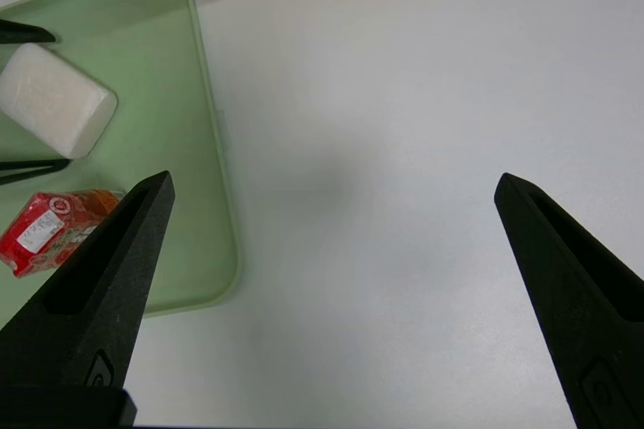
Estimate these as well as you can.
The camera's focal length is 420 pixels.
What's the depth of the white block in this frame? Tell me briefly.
Estimated at 0.315 m.
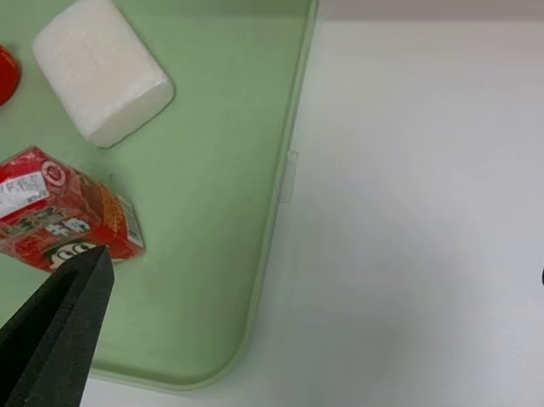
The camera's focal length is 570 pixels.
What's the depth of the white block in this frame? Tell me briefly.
Estimated at 0.326 m.
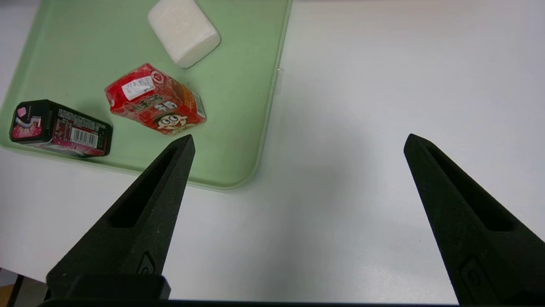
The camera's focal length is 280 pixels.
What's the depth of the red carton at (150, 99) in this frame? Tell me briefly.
Estimated at 0.236 m.
